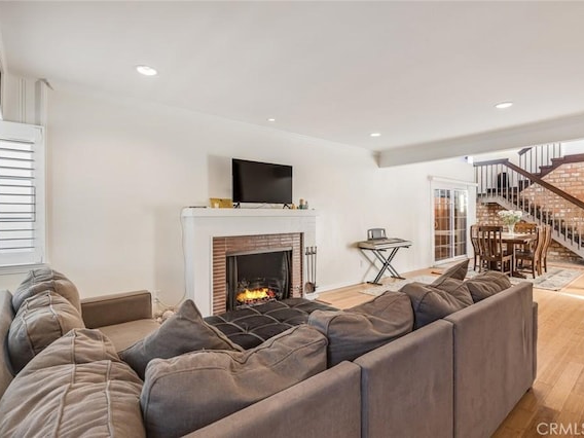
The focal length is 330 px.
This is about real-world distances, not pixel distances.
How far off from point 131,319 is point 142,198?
137 cm

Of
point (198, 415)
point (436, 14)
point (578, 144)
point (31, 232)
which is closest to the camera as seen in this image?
point (198, 415)

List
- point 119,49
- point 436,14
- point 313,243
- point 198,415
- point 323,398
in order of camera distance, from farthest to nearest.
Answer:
1. point 313,243
2. point 119,49
3. point 436,14
4. point 323,398
5. point 198,415

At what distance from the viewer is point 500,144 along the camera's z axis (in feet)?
15.0

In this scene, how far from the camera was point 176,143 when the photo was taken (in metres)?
3.67

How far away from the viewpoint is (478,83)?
9.54ft

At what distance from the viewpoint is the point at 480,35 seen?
213 cm

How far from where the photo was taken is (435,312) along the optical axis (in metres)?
1.55

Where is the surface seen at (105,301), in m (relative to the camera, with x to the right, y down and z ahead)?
(-1.39, 0.62, 2.44)

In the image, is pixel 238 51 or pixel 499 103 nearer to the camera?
pixel 238 51

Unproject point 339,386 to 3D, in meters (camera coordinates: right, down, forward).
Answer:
(0.15, 0.52, 1.02)

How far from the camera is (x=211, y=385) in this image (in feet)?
2.81

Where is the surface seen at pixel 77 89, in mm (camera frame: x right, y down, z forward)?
(-2003, -1205, 3052)

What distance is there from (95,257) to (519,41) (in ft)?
12.7

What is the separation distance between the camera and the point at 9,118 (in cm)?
274

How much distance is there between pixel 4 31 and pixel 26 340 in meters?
2.11

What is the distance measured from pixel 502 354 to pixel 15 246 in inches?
143

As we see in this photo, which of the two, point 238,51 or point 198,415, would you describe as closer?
point 198,415

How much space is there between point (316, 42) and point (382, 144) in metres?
3.48

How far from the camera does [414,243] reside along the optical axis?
695 cm

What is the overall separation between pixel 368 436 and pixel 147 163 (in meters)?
3.24

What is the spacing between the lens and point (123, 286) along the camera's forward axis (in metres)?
3.31

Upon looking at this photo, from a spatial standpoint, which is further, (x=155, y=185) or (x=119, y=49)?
(x=155, y=185)
